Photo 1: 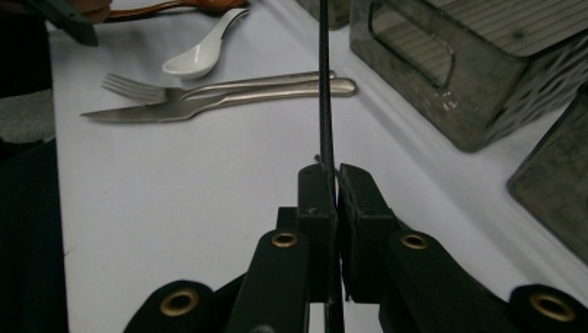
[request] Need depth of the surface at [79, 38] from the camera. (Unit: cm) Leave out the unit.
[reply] 21.8
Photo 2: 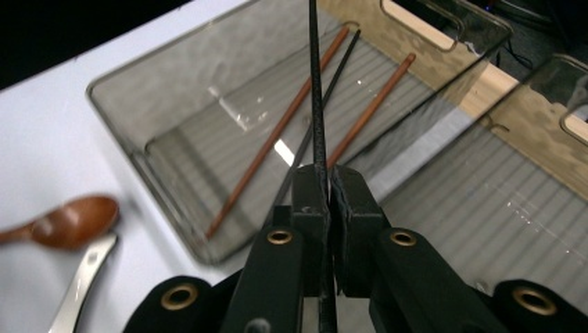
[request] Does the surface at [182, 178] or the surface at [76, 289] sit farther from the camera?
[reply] surface at [182, 178]
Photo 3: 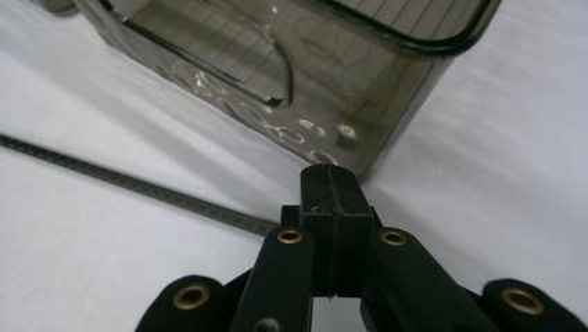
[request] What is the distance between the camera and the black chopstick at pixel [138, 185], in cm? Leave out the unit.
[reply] 12.0
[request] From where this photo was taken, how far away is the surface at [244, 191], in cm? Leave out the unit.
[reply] 11.7
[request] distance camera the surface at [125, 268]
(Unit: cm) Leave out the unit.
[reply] 10.8
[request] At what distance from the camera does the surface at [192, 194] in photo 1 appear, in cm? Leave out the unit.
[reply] 21.8
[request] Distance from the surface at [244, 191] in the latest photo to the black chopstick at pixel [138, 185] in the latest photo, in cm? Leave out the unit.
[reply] 4.3
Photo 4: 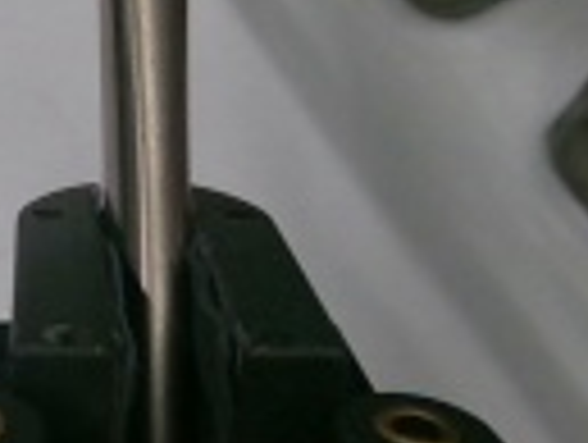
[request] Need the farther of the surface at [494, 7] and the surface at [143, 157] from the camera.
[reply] surface at [494, 7]
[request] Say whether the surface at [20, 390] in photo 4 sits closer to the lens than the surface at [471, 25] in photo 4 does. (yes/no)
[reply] yes
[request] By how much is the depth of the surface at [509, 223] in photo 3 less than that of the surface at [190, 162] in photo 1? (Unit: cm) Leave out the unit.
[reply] 12.1
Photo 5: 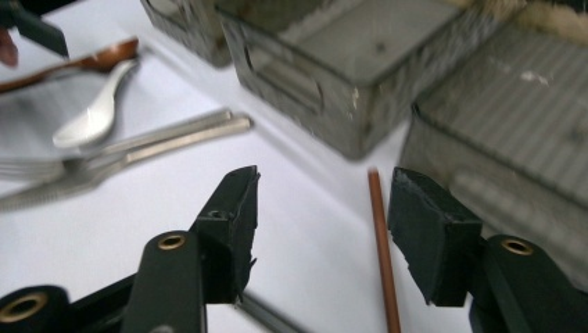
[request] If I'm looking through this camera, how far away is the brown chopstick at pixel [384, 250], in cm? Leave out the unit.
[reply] 18.4
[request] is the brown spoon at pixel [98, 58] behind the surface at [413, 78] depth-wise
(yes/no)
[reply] yes
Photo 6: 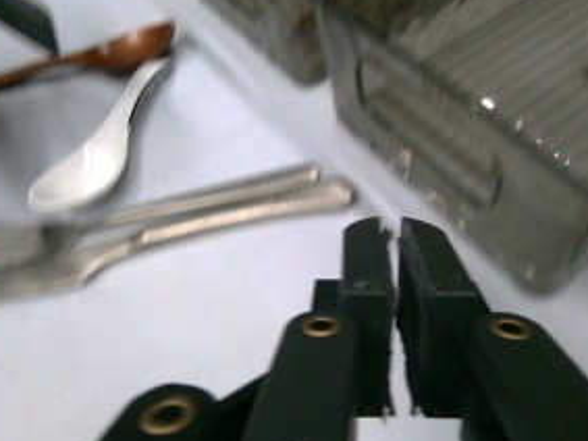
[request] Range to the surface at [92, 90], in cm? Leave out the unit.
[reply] 32.0
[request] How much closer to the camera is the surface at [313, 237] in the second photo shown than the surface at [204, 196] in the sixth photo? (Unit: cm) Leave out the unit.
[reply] 16.7
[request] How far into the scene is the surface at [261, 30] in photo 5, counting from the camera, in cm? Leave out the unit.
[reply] 20.6
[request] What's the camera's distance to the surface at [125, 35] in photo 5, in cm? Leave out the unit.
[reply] 37.4
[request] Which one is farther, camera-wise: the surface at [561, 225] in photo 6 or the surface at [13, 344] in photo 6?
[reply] surface at [13, 344] in photo 6
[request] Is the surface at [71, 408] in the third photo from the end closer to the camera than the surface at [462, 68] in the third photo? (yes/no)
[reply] yes
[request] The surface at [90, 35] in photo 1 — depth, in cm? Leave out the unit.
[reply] 21.8
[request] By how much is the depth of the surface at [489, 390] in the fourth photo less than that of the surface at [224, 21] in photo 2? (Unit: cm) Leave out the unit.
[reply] 5.2
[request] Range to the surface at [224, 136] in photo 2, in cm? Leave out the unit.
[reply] 26.6
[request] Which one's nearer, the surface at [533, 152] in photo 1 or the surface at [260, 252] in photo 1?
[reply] surface at [260, 252] in photo 1
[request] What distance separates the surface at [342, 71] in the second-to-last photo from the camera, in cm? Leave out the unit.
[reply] 28.9
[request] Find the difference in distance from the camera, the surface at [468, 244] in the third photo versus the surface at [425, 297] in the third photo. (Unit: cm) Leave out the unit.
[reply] 5.6
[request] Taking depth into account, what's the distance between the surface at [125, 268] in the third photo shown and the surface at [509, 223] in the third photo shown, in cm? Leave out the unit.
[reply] 14.3
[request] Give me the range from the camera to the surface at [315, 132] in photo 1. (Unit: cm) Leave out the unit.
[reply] 23.5
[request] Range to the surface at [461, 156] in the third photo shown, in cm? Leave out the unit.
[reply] 12.5
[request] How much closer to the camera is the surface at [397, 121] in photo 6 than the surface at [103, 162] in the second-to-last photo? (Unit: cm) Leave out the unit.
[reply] 5.8
